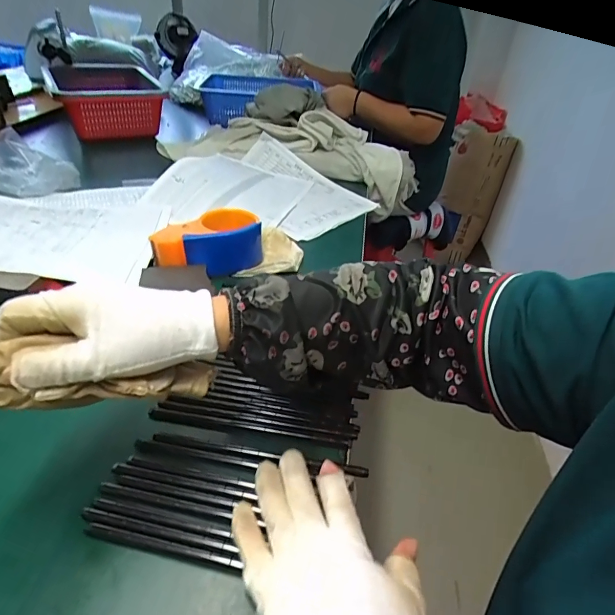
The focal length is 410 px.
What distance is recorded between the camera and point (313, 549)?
0.816 ft

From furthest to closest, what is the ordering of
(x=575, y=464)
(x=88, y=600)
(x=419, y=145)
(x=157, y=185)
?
1. (x=419, y=145)
2. (x=157, y=185)
3. (x=88, y=600)
4. (x=575, y=464)

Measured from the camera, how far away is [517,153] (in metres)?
2.426

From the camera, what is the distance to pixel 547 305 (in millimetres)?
243

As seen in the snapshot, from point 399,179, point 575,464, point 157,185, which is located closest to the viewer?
point 575,464

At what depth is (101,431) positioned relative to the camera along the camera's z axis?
1.090 ft

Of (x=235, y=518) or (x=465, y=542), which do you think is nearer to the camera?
(x=235, y=518)

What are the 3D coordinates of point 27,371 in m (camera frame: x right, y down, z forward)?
(-0.148, 0.034, 0.218)

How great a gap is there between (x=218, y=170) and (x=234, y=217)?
320 millimetres

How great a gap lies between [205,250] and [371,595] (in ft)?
1.323

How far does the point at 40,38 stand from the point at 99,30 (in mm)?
590

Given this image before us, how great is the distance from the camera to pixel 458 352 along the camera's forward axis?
28.7 centimetres

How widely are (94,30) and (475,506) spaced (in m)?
2.017

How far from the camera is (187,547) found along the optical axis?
0.888ft

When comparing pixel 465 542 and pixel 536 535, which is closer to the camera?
pixel 536 535

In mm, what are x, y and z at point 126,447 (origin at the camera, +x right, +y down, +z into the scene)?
(-144, 111, 327)

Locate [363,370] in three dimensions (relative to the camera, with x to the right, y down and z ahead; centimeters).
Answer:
(4.4, 4.9, 32.0)

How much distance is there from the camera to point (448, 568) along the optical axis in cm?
61.0

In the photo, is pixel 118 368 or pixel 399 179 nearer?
pixel 118 368

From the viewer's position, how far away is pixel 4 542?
0.888 feet

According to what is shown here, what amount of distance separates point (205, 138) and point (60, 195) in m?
0.330

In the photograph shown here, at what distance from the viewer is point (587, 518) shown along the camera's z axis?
19.8 centimetres

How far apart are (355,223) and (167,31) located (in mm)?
1502
